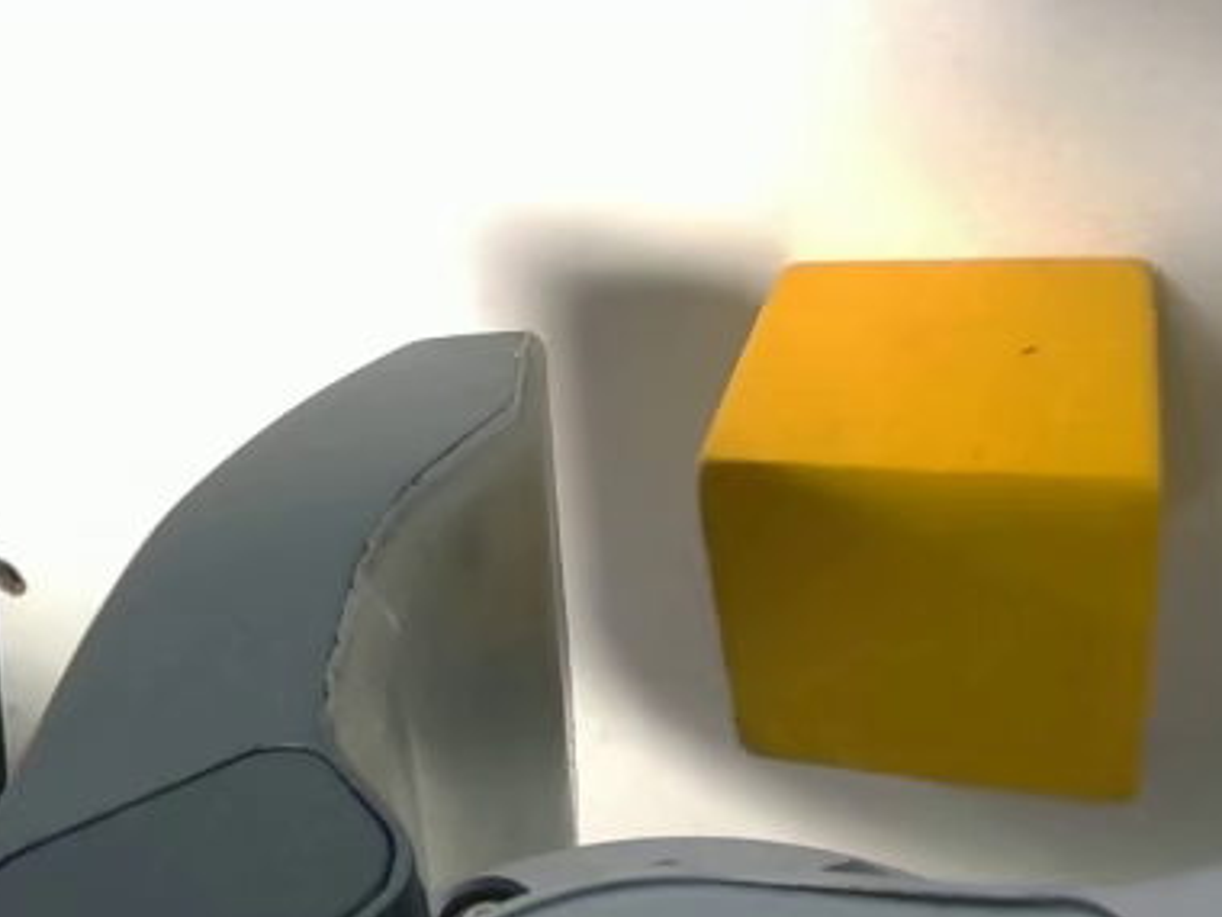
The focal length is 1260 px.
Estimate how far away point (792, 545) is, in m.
0.114
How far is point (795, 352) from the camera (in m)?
0.127
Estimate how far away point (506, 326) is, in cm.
16.6
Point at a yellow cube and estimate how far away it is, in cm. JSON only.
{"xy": [947, 516], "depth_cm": 10.8}
